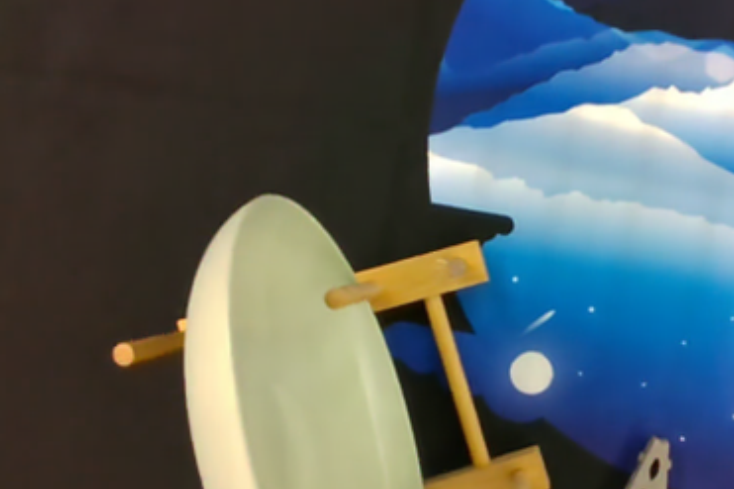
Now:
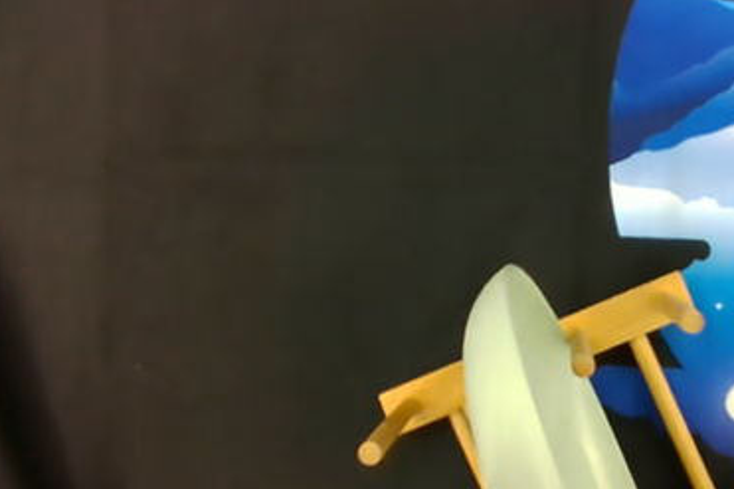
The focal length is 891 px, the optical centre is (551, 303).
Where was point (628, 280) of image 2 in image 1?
[431, 243]
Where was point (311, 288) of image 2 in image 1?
[134, 212]
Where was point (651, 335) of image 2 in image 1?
[446, 297]
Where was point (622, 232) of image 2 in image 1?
[434, 199]
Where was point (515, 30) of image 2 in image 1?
out of view
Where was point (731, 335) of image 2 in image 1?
[523, 308]
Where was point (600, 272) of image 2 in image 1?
[408, 234]
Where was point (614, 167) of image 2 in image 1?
[433, 138]
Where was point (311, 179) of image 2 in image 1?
[147, 110]
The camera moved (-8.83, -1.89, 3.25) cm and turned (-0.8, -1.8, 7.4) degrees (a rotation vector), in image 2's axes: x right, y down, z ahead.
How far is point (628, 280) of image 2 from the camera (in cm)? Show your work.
Match in image 1: (431, 243)
Lens distortion: small
Corrected for the turn = (431, 243) rotated by (0.8, 1.8, -7.4) degrees = (452, 245)
Disparity in x = 452 - 628 = -176 px
Pixels from centre = 452 - 551 = -99 px
Depth = (focal length * move right - pixels from centre * move ahead) / disparity = (891 * (-8.83) - (-99) * 3.25) / (-176) = (-7867.53 - (-321.75)) / (-176) = -7545.78 / (-176) = 42.9 cm
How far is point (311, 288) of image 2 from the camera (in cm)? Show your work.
Match in image 1: (134, 212)
Lens distortion: small
Corrected for the turn = (134, 212) rotated by (0.8, 1.8, -7.4) degrees = (158, 253)
Disparity in x = 158 - 311 = -153 px
Pixels from centre = 158 - 551 = -393 px
Depth = (focal length * move right - pixels from centre * move ahead) / disparity = (891 * (-8.83) - (-393) * 3.25) / (-153) = (-7867.53 - (-1277.25)) / (-153) = -6590.28 / (-153) = 43.1 cm
